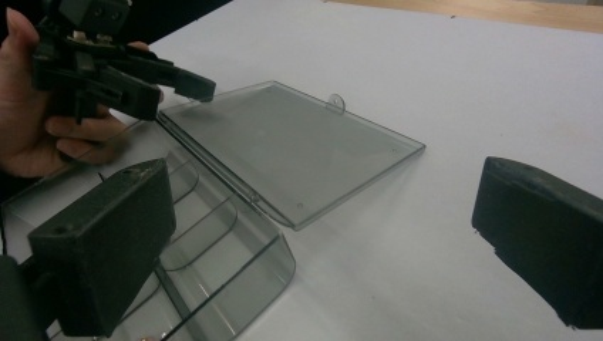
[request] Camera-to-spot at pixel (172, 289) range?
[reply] About 18.9 centimetres
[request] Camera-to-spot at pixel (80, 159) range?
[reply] About 26.4 centimetres
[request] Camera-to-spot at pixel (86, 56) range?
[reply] About 22.7 centimetres
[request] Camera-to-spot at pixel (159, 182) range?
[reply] About 7.9 centimetres
